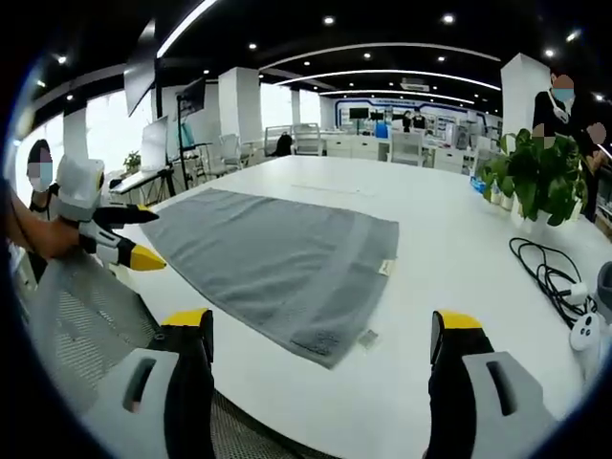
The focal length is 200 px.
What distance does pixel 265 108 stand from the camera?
5.061 meters

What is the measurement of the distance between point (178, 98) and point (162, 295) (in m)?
2.106

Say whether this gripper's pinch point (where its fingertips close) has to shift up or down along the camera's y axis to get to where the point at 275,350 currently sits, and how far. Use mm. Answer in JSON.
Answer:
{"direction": "down", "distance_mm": 81}

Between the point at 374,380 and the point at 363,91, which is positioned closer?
the point at 374,380

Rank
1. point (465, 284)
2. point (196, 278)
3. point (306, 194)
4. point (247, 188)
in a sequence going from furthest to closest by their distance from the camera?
1. point (247, 188)
2. point (306, 194)
3. point (196, 278)
4. point (465, 284)

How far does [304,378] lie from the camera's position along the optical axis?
0.509 feet

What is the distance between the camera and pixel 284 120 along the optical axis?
5.828 metres

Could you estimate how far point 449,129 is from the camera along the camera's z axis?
2.652m

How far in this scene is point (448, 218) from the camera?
43.8cm

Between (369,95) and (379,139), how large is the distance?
170.07 inches

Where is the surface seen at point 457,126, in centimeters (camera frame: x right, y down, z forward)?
(232.2, -159.4, 246.1)

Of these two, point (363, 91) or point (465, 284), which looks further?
point (363, 91)

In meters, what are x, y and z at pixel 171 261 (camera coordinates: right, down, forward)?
(-0.283, 0.075, 0.318)

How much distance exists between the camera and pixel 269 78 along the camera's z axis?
4.722 meters

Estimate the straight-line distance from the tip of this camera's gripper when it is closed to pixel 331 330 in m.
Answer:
0.104

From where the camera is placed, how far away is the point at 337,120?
627.1cm

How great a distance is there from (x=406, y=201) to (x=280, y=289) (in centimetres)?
44.1

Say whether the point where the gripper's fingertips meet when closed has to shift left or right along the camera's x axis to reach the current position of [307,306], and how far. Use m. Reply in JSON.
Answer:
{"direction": "left", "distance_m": 0.023}

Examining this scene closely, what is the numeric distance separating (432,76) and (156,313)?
22.052ft

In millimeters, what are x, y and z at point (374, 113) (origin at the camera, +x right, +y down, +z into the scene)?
(1768, -3372, 5384)

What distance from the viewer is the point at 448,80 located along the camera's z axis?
12.544 ft

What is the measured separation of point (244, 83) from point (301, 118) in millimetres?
2762

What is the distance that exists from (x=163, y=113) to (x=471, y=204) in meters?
5.287

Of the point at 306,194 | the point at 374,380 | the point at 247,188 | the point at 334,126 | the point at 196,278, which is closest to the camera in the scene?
the point at 374,380

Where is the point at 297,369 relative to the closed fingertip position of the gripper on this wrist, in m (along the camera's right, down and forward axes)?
(-0.030, 0.091, 0.036)

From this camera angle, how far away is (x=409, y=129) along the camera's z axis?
2.852 meters

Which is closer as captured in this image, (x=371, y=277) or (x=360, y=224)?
(x=371, y=277)
